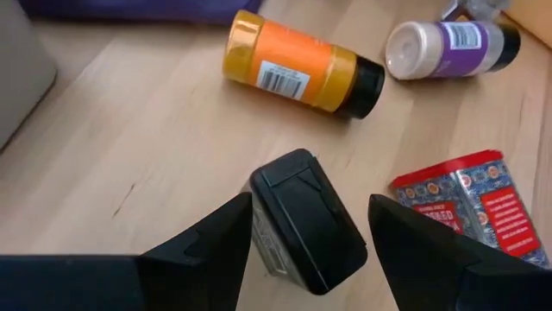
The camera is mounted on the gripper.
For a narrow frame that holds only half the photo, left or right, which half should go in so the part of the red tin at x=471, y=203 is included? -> Right
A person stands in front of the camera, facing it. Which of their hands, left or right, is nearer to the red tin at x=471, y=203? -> Left
